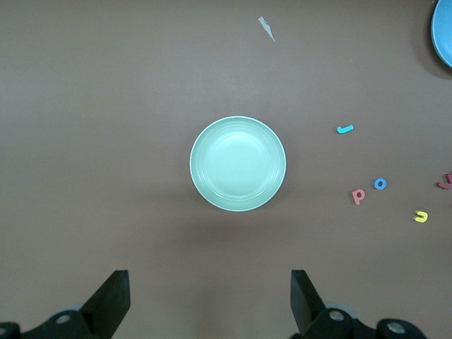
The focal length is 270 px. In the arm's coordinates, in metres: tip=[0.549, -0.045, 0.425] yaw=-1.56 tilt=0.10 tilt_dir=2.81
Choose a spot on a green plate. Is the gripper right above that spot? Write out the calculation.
Green plate: pixel (237, 157)
Going straight down, the gripper lands at: (230, 165)
Gap right in the image: about 0.016 m
Gap up in the image: about 0.017 m
Image right, in the arm's axes = (cos(yaw), sin(yaw)) = (cos(-1.56), sin(-1.56)) = (0.011, -1.000)
Image up, in the arm's axes = (-sin(yaw), cos(yaw)) = (1.000, 0.011)
Move = gap right * image right + gap up * image up = 0.016 * (0.011, -1.000) + 0.017 * (1.000, 0.011) = (0.017, -0.016) m
Target = tip + move = (0.549, -0.045) + (0.017, -0.016) = (0.566, -0.061) m
Length of the move = sqrt(0.017^2 + (-0.016)^2) = 0.023 m
Lined up (within 0.02 m)? 0.023 >= 0.02, so no
